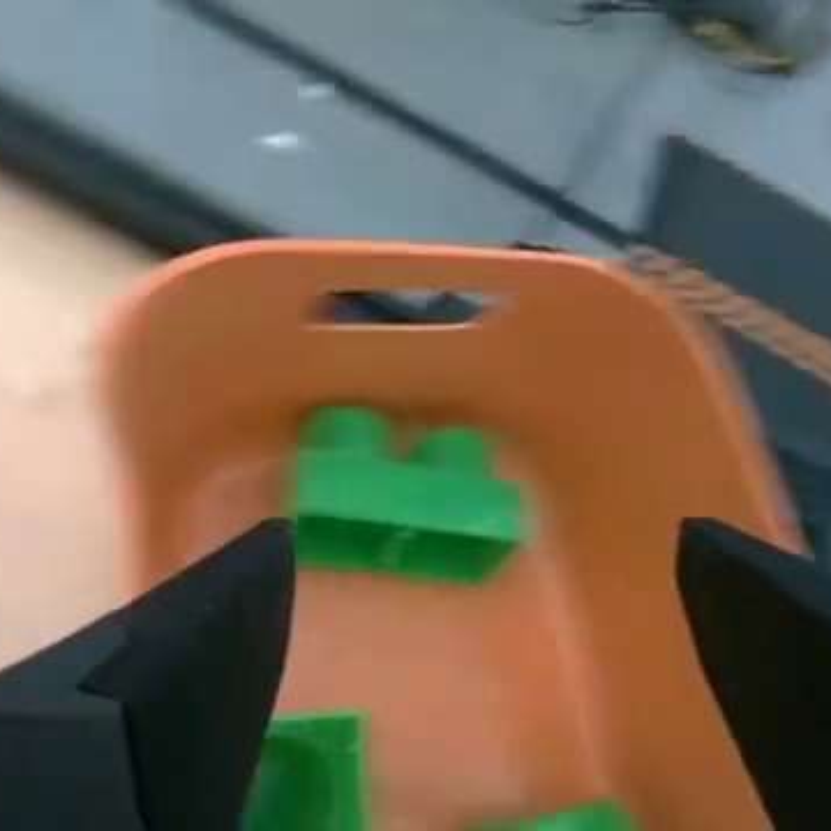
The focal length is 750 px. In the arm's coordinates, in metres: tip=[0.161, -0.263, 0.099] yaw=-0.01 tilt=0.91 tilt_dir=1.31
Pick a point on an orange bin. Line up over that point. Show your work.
Orange bin: at (525, 682)
Spot straight below the gripper: (331, 670)
Gap right in the picture ≈ 0.053 m
Gap up in the picture ≈ 0.000 m
Picture right, in the arm's axes = (cos(yaw), sin(yaw)) = (cos(-0.01), sin(-0.01)) = (1.000, -0.010)
Picture up, in the arm's axes = (-sin(yaw), cos(yaw)) = (0.010, 1.000)
Move = gap right × picture right + gap up × picture up = 0.053 × (1.000, -0.010) + 0.000 × (0.010, 1.000) = (0.053, -0.001) m
Goal = tip + move = (0.161, -0.263) + (0.053, -0.001) = (0.214, -0.264) m
Length of the move = √(0.053² + (-0.001)²) = 0.053 m
Already lined up (within 0.02 m)? 0.053 ≥ 0.02, so no
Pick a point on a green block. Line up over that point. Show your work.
Green block: at (416, 518)
Spot straight below the gripper: (331, 670)
Gap right in the picture ≈ 0.013 m
Gap up in the picture ≈ 0.032 m
Picture right, in the arm's axes = (cos(yaw), sin(yaw)) = (cos(-0.01), sin(-0.01)) = (1.000, -0.010)
Picture up, in the arm's axes = (-sin(yaw), cos(yaw)) = (0.010, 1.000)
Move = gap right × picture right + gap up × picture up = 0.013 × (1.000, -0.010) + 0.032 × (0.010, 1.000) = (0.013, 0.032) m
Goal = tip + move = (0.161, -0.263) + (0.013, 0.032) = (0.174, -0.231) m
Length of the move = √(0.013² + 0.032²) = 0.035 m
Already lined up (within 0.02 m)? 0.035 ≥ 0.02, so no
